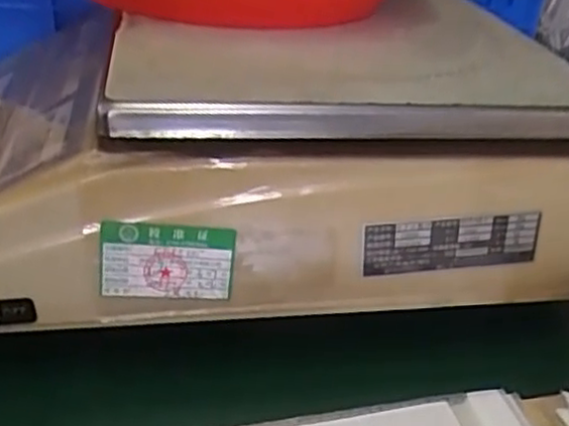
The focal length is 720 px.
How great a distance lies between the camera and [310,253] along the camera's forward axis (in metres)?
0.29

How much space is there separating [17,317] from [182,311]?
60 millimetres

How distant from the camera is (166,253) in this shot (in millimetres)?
274

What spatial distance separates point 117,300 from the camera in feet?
0.91

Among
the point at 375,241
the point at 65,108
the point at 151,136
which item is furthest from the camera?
the point at 65,108

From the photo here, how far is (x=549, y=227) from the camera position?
293 mm

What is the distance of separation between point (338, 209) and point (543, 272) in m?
0.10

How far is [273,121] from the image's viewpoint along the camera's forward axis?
26.3 centimetres

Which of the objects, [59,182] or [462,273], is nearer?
[59,182]

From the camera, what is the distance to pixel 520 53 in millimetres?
334

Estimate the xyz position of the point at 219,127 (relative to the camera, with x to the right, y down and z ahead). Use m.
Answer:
(-0.022, -0.030, 0.261)

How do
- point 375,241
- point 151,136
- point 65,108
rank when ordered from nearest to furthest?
1. point 151,136
2. point 375,241
3. point 65,108

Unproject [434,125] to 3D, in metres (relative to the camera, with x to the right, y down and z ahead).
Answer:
(0.057, -0.033, 0.271)

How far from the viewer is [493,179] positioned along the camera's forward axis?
282 mm

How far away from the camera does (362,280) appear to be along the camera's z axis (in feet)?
0.96

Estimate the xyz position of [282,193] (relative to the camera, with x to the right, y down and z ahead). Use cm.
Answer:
(0.0, -0.7, 27.8)

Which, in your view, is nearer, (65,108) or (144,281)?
(144,281)

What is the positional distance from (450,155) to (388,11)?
0.439 feet

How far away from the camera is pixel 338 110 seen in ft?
0.87

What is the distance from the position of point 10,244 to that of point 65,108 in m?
0.09

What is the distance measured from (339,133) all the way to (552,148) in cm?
8.8
